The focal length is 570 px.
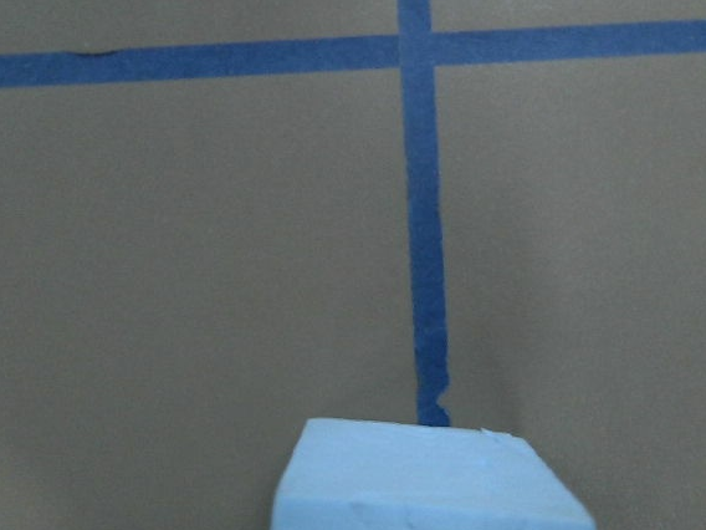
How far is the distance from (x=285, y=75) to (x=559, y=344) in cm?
11.9

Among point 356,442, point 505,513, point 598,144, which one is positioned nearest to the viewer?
point 505,513

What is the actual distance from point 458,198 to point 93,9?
12.8 centimetres

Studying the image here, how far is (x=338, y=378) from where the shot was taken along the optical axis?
177 millimetres

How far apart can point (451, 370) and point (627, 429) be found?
57mm

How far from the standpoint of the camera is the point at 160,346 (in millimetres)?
179

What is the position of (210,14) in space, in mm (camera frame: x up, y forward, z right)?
(78, 177, -44)

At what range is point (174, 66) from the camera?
17.8cm

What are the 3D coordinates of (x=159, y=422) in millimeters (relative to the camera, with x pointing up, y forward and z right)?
(-49, 179, -60)

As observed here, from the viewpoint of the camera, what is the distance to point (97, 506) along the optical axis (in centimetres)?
18.0

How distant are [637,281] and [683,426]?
1.83 inches

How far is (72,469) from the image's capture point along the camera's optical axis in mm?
180

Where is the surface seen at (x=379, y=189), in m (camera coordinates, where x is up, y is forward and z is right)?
(0.023, 0.177, 0.008)

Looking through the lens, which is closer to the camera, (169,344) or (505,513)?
(505,513)

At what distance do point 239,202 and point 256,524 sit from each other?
0.327ft

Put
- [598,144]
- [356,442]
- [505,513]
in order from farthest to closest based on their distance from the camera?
[598,144]
[356,442]
[505,513]

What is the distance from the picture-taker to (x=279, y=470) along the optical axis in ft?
0.583

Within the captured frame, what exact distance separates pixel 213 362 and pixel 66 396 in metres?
0.047

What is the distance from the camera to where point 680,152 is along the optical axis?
17.5cm

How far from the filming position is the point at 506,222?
176 mm

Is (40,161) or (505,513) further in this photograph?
(40,161)

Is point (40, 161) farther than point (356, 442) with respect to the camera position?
Yes

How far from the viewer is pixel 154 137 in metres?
0.178
